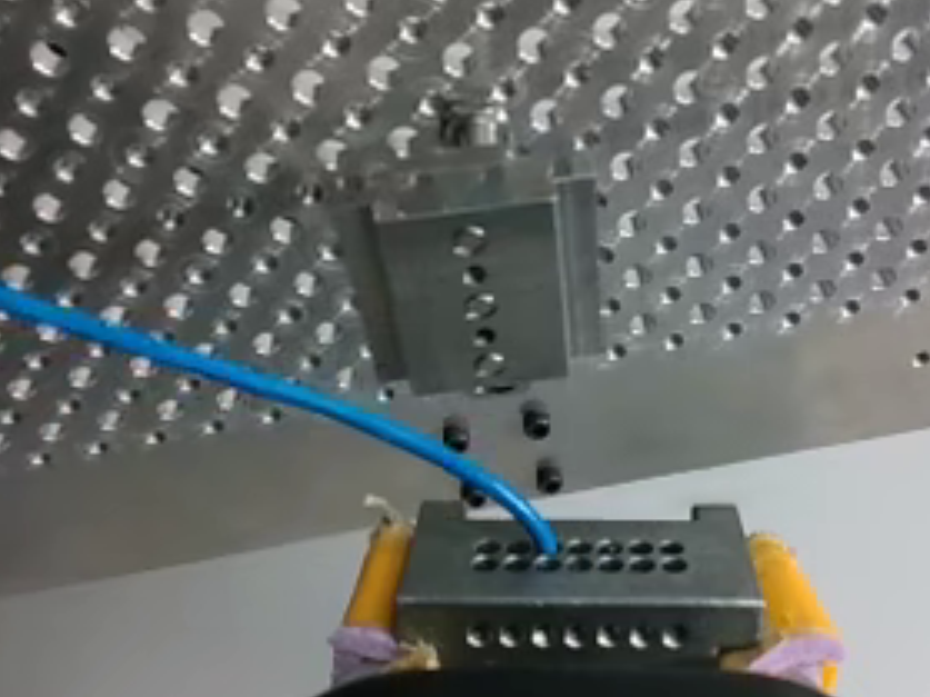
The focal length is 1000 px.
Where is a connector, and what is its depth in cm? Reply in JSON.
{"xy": [575, 598], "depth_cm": 11.1}
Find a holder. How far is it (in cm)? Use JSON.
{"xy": [465, 295], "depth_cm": 17.4}
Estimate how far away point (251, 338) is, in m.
0.319
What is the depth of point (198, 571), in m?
0.429
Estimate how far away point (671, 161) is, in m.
0.292
